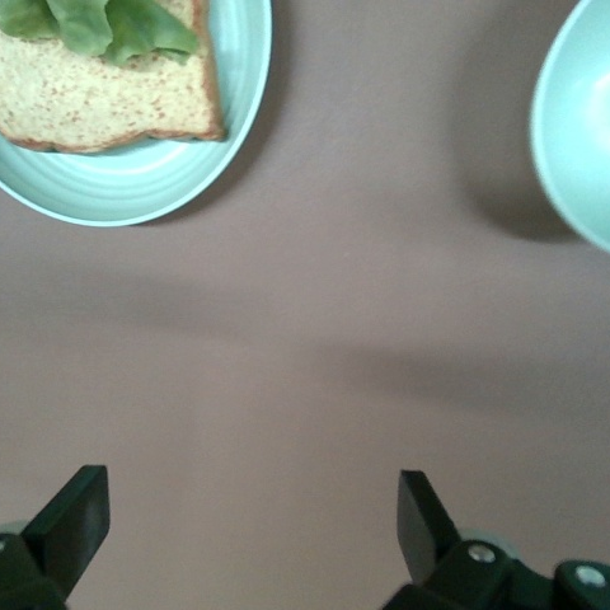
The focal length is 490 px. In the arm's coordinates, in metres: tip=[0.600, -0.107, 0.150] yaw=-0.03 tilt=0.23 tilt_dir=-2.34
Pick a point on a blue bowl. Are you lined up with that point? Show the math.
Blue bowl: at (609, 102)
Where the gripper would land: (306, 346)
Error right in the image ≈ 0.152 m
Error up in the image ≈ 0.138 m
Image right, in the arm's axes = (cos(yaw), sin(yaw)) = (cos(-0.03), sin(-0.03)) = (1.000, -0.030)
Image up, in the arm's axes = (-sin(yaw), cos(yaw)) = (0.030, 1.000)
Move = error right × image right + error up × image up = 0.152 × (1.000, -0.030) + 0.138 × (0.030, 1.000) = (0.156, 0.133) m
Target = tip + move = (0.600, -0.107) + (0.156, 0.133) = (0.756, 0.026) m
Distance to move = √(0.156² + 0.133²) = 0.205 m
Lined up (within 0.02 m)? 0.205 ≥ 0.02, so no
